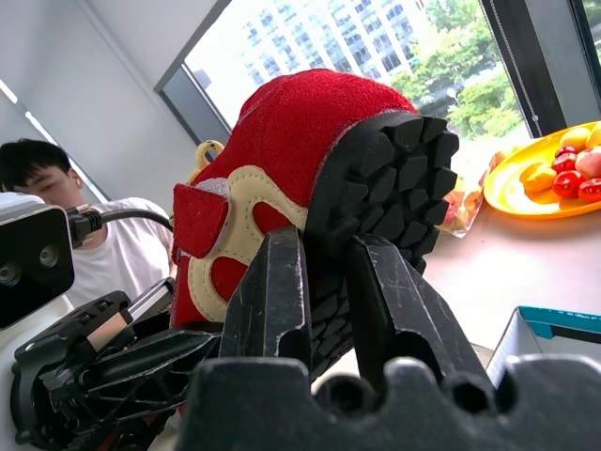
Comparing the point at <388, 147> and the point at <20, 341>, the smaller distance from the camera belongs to the point at <388, 147>.
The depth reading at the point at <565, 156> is 48.1cm.
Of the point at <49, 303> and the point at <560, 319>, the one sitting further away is the point at <560, 319>.
